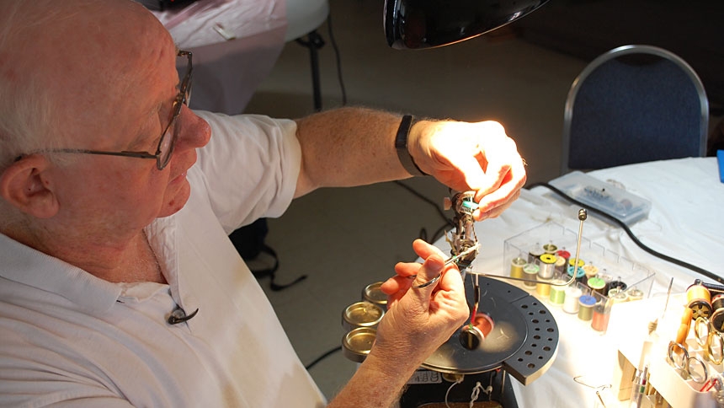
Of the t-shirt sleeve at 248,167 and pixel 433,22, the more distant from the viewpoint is the t-shirt sleeve at 248,167.
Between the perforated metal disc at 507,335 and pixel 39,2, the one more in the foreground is pixel 39,2.
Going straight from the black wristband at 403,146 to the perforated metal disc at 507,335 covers 24.1 centimetres.
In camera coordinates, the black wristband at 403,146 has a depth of 100.0 centimetres.
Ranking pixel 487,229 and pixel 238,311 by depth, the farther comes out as pixel 487,229.
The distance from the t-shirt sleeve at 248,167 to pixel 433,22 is 35.0 centimetres.
